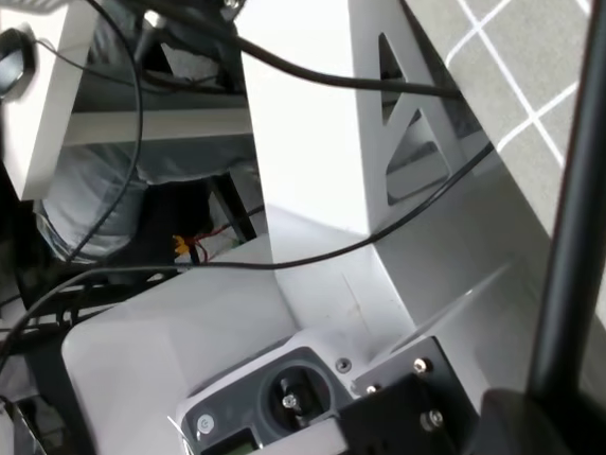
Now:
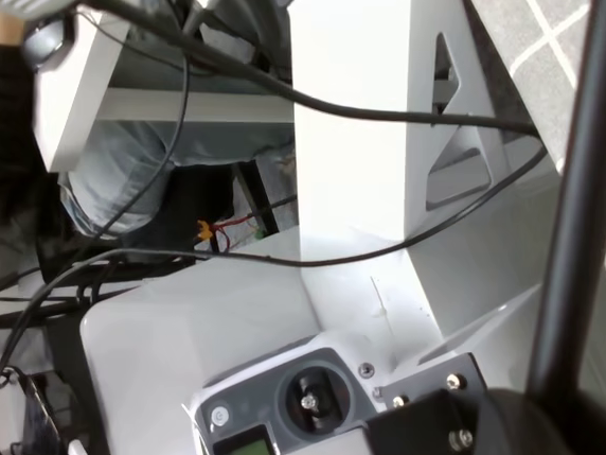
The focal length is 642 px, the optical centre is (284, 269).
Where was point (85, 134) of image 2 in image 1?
[54, 160]
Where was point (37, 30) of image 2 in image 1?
out of view
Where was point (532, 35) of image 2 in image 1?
[462, 28]
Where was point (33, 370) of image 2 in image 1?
[19, 397]
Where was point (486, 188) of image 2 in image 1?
[446, 178]
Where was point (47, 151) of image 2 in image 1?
[18, 179]
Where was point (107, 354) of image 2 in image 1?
[90, 374]
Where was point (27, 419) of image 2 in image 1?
[16, 446]
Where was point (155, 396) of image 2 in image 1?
[141, 410]
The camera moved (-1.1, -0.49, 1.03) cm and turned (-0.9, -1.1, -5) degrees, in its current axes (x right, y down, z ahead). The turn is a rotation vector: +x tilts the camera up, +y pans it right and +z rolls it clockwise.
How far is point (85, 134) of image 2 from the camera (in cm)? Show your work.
Same point in image 1: (54, 160)
Lens distortion: small
With the camera's turn undone = (54, 160) rotated by (0.9, 1.1, 5) degrees = (78, 131)
Parallax in x = 78 - 85 = -7 px, too small to triangulate
Estimated depth ≈ 76.9 cm
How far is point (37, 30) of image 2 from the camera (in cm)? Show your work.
Same point in image 1: out of view, so can't triangulate
Estimated depth ≈ 69.0 cm
